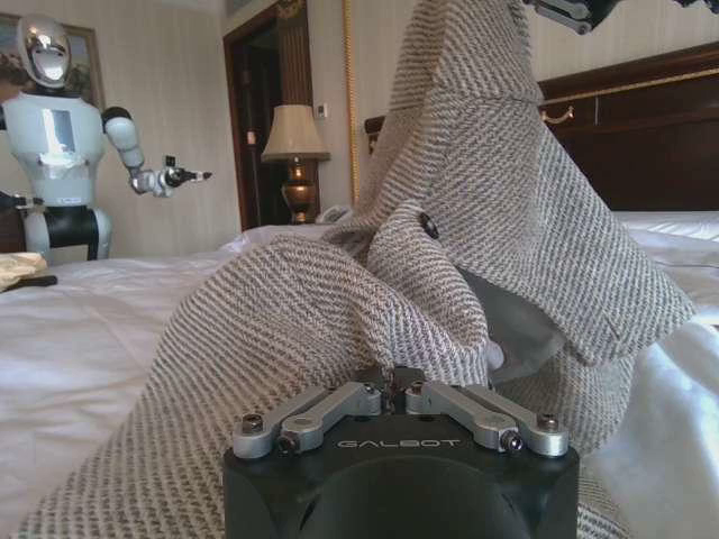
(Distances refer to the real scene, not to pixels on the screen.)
The estimated distance from the spot at (x=21, y=36) to the spot at (x=15, y=435) is 1.60 meters.
From where the picture was taken, the spot at (x=21, y=36) is about 1.43 meters away.
In this image, the depth of the spot at (x=294, y=49) is roughly 2.92 meters.
Judging by eye, the spot at (x=87, y=364) is 0.54 meters from the camera.
The picture puts the spot at (x=80, y=211) at a depth of 1.65 meters.
The z-distance from the camera to the spot at (x=15, y=435) is 0.39 meters.
Compared with the spot at (x=690, y=122), the spot at (x=343, y=92) is farther from the lens by 1.24 meters.
